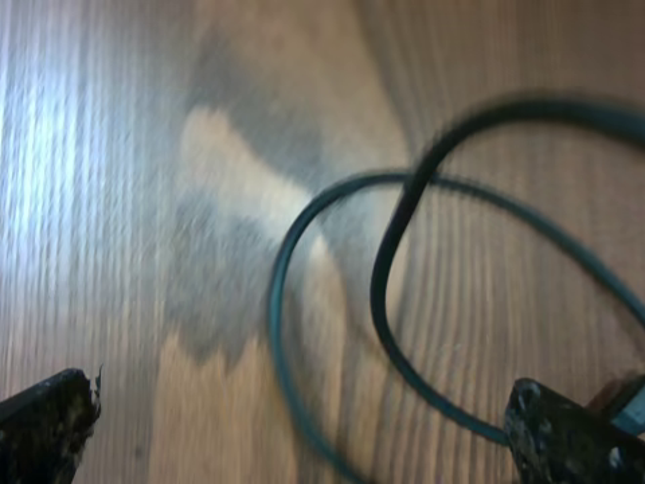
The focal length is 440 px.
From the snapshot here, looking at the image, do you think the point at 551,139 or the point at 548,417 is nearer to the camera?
the point at 548,417

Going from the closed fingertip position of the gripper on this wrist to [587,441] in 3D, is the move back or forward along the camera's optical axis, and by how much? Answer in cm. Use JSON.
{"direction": "back", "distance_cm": 2.3}

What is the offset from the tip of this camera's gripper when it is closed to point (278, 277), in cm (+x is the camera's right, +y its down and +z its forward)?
(-1.4, -1.9, 8.9)

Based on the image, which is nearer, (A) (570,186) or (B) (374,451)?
(B) (374,451)

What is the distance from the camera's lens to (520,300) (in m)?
0.200

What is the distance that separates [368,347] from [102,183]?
5.18 inches

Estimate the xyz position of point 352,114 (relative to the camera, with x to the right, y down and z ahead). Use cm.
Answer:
(1.4, -5.8, 20.0)

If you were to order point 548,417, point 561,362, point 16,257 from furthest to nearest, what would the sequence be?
1. point 561,362
2. point 16,257
3. point 548,417

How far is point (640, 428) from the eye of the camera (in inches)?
7.64

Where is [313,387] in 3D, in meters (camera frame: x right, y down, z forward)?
(-0.004, 0.060, 0.180)

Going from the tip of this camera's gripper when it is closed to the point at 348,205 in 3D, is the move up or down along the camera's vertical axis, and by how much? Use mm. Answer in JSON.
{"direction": "up", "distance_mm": 50}

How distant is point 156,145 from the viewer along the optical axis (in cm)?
18.4

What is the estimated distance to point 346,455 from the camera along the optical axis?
0.584 feet

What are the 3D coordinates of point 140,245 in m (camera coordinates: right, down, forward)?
(-0.075, 0.001, 0.177)

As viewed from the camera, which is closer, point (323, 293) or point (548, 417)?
point (548, 417)

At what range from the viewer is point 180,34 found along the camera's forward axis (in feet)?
0.632

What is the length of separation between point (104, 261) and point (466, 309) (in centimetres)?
15.6

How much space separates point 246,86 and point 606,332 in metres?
0.199

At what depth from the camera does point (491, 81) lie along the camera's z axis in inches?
8.42

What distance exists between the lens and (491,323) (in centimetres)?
19.6

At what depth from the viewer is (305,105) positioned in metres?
0.197

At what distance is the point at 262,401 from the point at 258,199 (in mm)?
84

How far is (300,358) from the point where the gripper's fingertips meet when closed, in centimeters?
8.7

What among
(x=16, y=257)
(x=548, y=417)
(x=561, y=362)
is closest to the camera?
(x=548, y=417)

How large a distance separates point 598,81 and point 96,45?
242mm

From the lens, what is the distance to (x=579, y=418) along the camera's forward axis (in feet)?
0.247

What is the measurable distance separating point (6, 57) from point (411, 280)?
200 mm
